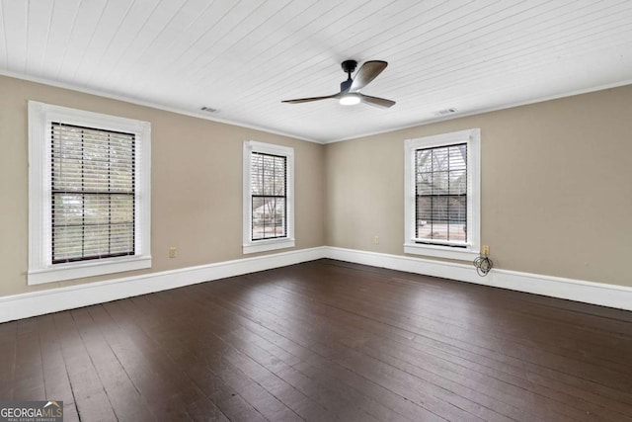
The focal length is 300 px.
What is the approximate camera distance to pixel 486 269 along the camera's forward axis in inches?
168

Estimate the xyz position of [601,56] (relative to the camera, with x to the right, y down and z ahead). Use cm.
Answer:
(261, -141, 274)

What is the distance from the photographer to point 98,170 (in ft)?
11.8

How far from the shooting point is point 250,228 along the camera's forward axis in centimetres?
511

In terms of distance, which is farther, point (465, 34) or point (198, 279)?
point (198, 279)

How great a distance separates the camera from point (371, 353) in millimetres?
2391

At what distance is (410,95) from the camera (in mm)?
3693

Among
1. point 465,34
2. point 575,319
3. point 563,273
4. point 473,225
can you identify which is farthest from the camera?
point 473,225

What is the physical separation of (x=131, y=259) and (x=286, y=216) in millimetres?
2697

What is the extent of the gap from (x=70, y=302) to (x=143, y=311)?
2.89 ft

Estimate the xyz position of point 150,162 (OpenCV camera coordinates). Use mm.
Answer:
(-2202, -644, 3990)

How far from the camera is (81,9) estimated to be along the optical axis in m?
2.06

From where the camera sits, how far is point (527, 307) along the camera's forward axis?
3391mm

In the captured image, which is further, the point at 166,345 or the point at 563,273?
the point at 563,273

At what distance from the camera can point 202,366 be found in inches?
86.7

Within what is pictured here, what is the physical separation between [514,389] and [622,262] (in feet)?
8.67

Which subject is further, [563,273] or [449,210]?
[449,210]

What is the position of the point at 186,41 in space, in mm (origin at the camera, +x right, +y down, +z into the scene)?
(-1064, -1391, 2455)

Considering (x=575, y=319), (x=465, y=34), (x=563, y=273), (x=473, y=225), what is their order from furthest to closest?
(x=473, y=225) → (x=563, y=273) → (x=575, y=319) → (x=465, y=34)

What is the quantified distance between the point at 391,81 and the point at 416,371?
2.80m

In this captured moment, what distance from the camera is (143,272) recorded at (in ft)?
13.0

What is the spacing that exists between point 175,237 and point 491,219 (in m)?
4.49

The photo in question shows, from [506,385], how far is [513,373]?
199 mm
